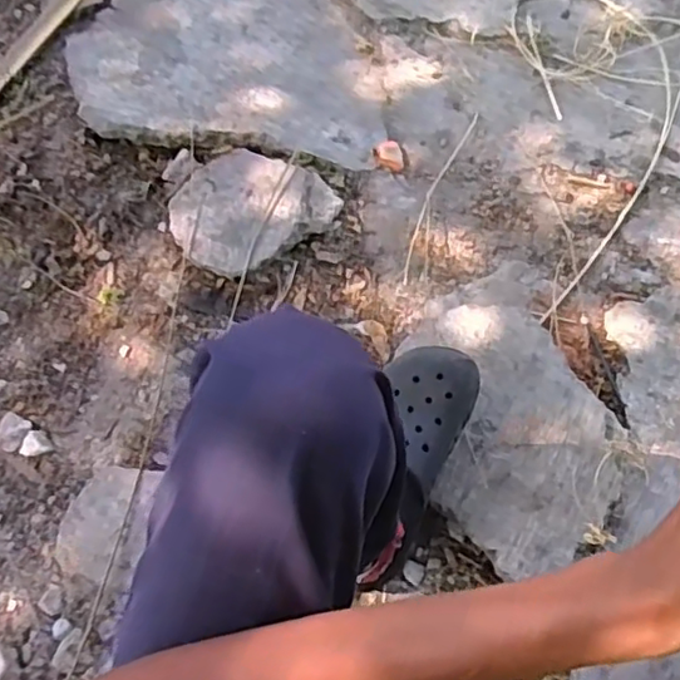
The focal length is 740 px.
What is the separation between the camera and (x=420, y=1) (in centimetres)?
127.9

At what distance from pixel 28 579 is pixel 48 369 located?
279 millimetres

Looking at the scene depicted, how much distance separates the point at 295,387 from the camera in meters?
0.38

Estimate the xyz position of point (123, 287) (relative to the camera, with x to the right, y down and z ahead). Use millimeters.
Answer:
(-297, -70, 1081)

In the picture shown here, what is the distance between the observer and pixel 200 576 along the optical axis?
1.296 feet

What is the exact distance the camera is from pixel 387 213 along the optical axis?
109.3cm

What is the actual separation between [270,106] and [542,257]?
48.5cm

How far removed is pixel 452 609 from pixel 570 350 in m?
0.70

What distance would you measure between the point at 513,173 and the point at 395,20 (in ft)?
1.21

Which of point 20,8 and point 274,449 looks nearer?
point 274,449

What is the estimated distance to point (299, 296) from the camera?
1.05m

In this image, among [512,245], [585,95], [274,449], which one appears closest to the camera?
[274,449]

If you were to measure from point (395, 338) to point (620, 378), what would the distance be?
308 mm

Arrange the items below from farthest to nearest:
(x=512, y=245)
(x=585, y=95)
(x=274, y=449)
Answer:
(x=585, y=95) > (x=512, y=245) > (x=274, y=449)

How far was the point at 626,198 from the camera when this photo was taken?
108.1 centimetres

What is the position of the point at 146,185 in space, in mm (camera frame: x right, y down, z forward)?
(-277, -225, 1133)

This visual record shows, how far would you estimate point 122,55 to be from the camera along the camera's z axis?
1.20 meters

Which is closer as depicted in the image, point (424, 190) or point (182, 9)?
point (424, 190)

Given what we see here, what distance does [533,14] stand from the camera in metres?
1.25

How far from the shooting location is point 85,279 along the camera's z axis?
1.10 m

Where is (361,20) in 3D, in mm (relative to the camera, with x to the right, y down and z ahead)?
(44, -536, 1274)

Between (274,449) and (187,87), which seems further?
(187,87)

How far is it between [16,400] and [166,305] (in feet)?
0.77
